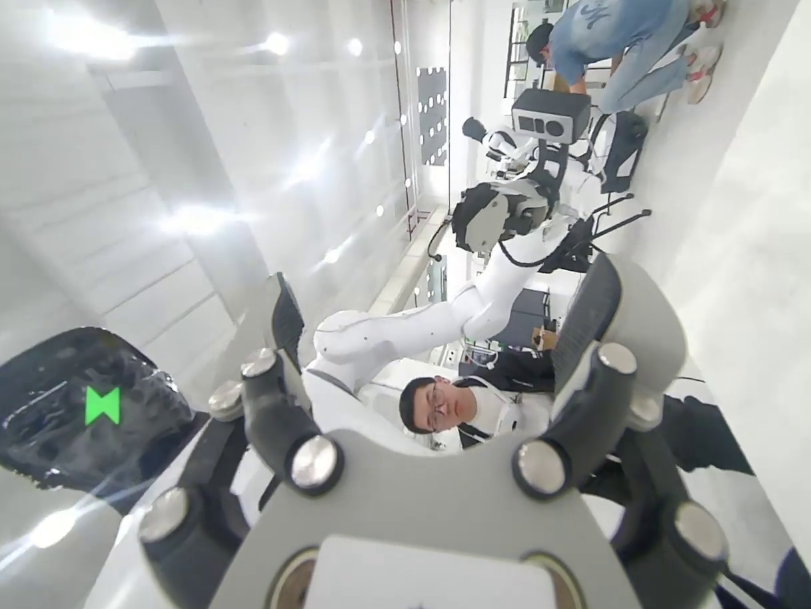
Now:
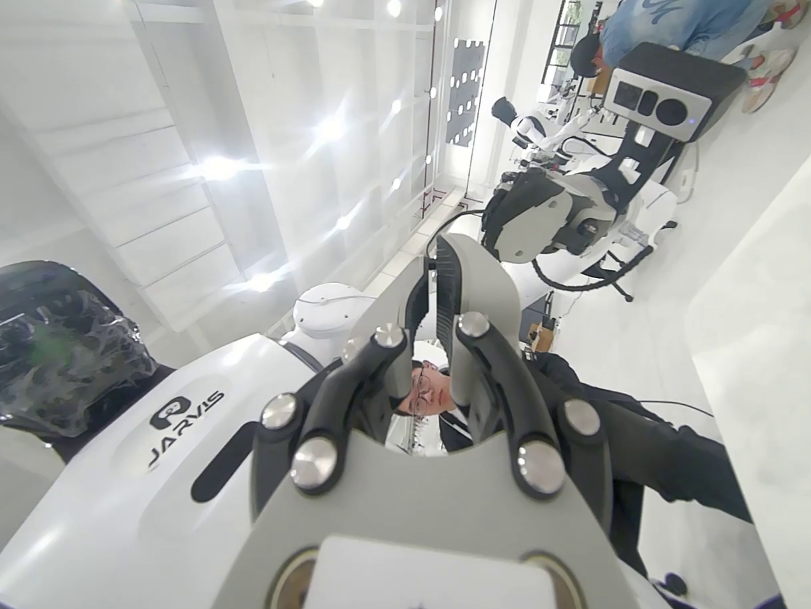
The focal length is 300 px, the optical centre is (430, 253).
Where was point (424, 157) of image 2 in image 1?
[404, 182]
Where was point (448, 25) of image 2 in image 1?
[408, 56]
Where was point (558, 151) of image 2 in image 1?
[530, 158]
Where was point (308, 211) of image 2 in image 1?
[295, 249]
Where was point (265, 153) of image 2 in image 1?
[246, 199]
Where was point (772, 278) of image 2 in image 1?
[722, 246]
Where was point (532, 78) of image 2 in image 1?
[494, 94]
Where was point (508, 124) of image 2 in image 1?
[479, 141]
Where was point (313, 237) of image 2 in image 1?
[304, 274]
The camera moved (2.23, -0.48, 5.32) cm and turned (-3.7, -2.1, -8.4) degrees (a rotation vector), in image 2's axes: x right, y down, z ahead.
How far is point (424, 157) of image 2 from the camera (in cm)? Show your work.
In image 1: (404, 182)
Lens distortion: small
Without the rotation = (404, 182) rotated by (3.7, 2.1, 8.4) degrees = (427, 159)
Disparity in x = 427 - 424 = 3 px, too small to triangulate
Depth by eye ≈ 662.1 cm
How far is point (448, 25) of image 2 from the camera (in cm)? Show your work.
In image 1: (408, 56)
Lens distortion: small
Without the rotation = (408, 56) rotated by (3.7, 2.1, 8.4) degrees = (450, 27)
Disparity in x = 450 - 448 = 2 px, too small to triangulate
Depth by eye ≈ 576.8 cm
